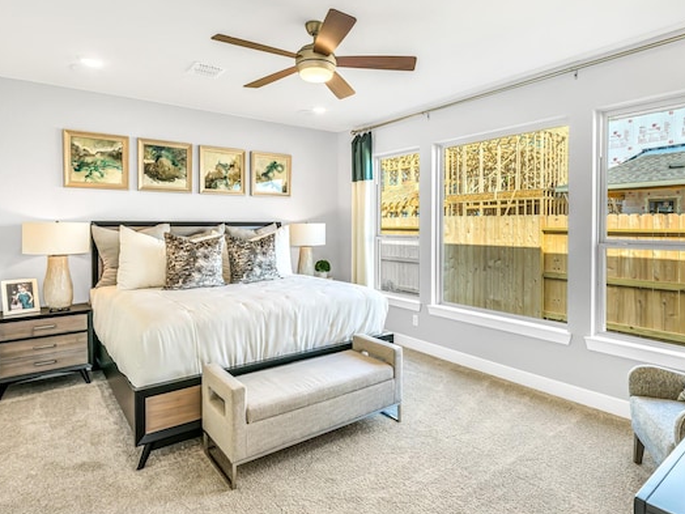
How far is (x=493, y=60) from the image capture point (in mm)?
3033

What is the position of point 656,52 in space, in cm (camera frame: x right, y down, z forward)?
(209, -136, 258)

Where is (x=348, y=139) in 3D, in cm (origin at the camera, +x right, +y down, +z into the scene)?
(9, -157, 543)

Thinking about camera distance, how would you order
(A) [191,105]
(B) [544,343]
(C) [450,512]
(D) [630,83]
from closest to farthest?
1. (C) [450,512]
2. (D) [630,83]
3. (B) [544,343]
4. (A) [191,105]

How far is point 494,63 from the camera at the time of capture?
308 cm

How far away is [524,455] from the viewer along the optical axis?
246cm

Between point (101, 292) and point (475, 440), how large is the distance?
3.19m

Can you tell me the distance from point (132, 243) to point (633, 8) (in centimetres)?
405

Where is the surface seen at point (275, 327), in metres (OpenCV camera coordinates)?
(-0.45, 0.47, 2.85)

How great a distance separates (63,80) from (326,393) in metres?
3.48

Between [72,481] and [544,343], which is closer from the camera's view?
[72,481]

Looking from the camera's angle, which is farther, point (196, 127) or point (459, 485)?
point (196, 127)

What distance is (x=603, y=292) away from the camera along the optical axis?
3.05 metres

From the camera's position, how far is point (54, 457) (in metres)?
2.61

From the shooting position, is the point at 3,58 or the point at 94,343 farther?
the point at 94,343

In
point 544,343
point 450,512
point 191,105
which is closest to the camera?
point 450,512

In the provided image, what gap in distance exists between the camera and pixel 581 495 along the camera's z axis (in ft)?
6.86

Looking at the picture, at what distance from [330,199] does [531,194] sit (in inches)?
108

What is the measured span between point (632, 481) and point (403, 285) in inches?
119

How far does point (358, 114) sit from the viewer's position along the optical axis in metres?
4.65

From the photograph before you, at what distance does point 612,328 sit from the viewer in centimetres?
306

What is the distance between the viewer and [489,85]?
3.57 metres

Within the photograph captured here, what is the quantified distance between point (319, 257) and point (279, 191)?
1.02m
